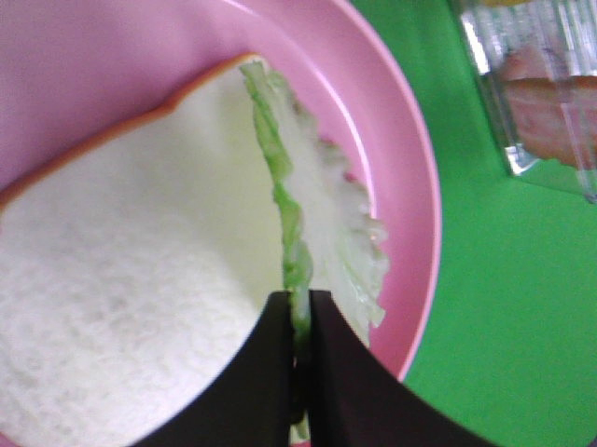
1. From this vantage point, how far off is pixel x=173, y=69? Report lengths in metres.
approx. 0.155 m
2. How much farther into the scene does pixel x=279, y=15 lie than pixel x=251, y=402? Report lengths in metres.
approx. 0.093 m
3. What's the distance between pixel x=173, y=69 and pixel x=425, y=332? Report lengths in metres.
approx. 0.181 m
